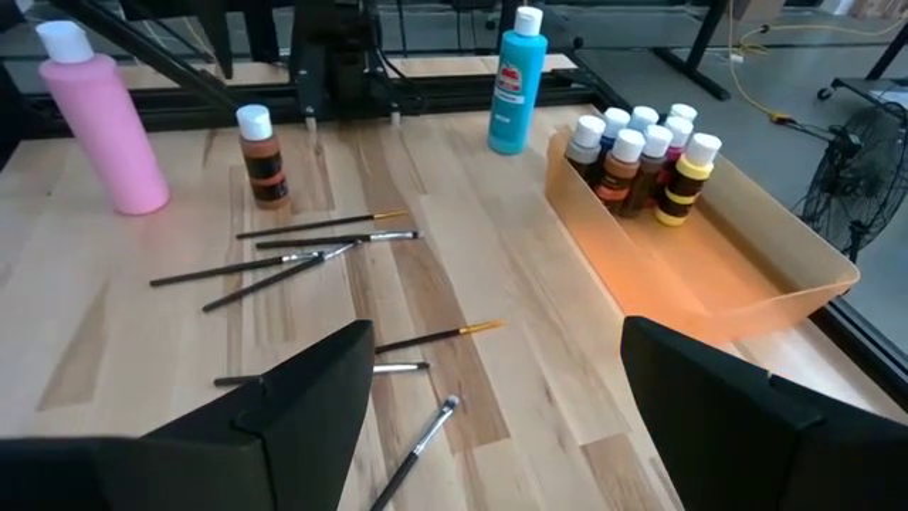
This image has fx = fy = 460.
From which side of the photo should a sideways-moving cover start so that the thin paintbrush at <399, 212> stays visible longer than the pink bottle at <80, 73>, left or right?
Left
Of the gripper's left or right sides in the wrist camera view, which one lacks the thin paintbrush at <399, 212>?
Right
